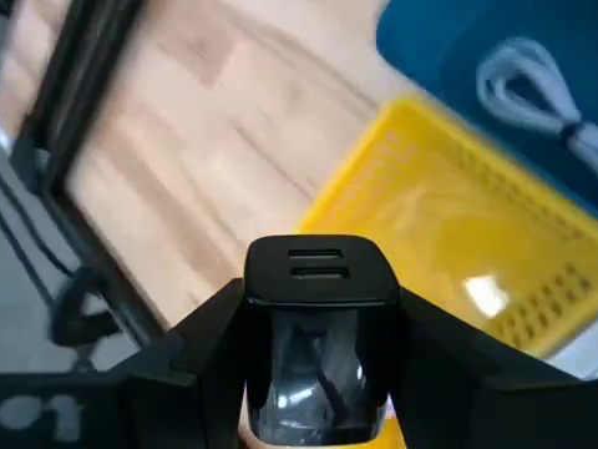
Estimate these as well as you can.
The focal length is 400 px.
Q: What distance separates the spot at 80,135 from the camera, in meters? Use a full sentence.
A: The z-distance from the camera to the spot at 80,135 is 0.418 m.
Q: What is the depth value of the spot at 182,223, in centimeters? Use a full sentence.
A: The spot at 182,223 has a depth from the camera of 34.6 cm.
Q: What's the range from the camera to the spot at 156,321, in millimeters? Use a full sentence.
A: The spot at 156,321 has a depth from the camera of 368 mm.
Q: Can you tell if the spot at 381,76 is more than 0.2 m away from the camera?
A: yes
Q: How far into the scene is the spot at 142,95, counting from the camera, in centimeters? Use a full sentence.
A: The depth of the spot at 142,95 is 36.8 cm.
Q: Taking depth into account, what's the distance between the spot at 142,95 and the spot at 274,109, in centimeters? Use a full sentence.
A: The spot at 142,95 and the spot at 274,109 sit about 15.4 cm from each other.
